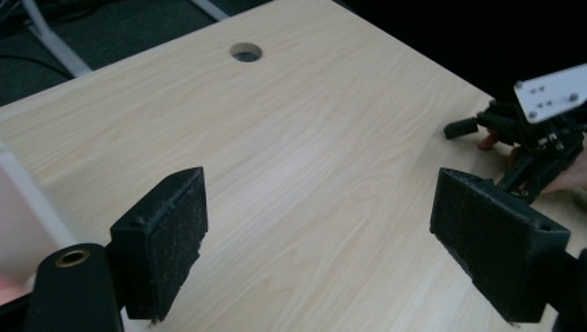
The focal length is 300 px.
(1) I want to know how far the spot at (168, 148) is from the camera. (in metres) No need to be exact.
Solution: Estimated at 0.34 metres.
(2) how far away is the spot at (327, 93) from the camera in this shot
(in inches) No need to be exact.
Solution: 17 inches from the camera.
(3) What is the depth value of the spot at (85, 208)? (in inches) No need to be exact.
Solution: Somewhere near 11 inches.
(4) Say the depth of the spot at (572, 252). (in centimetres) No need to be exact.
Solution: 35 centimetres, roughly.
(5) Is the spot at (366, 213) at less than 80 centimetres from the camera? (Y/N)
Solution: Y
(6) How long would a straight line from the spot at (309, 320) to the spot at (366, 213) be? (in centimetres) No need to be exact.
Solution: 13 centimetres
